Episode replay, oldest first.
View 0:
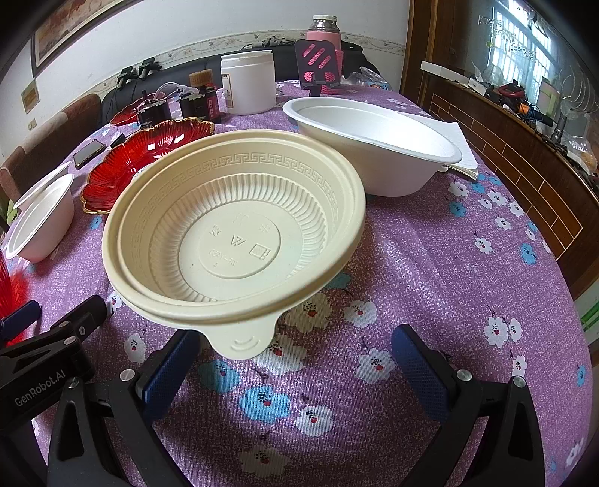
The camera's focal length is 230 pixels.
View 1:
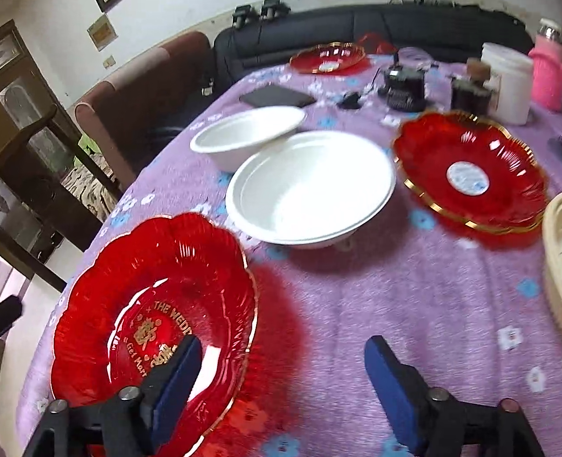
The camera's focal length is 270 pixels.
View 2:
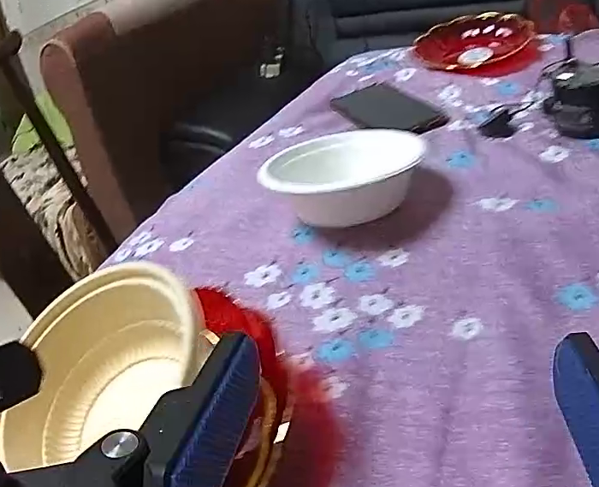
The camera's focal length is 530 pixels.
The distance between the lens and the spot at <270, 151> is 55.6 centimetres.
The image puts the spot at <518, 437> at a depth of 22.2 centimetres.
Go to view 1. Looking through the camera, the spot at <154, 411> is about 5.9 centimetres away.
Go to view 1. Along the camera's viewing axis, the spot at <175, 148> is 40.7 centimetres out.
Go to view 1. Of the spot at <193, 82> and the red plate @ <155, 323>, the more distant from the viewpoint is the spot at <193, 82>.
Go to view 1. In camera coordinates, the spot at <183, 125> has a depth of 118.3 centimetres.
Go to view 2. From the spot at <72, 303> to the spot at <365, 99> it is 43.5 centimetres.
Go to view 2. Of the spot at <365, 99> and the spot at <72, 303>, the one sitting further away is the spot at <365, 99>.
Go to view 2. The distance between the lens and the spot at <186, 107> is 154.7 centimetres.
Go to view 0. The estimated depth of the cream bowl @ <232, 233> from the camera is 15.4 centimetres.
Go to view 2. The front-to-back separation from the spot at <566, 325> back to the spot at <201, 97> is 132.3 centimetres.
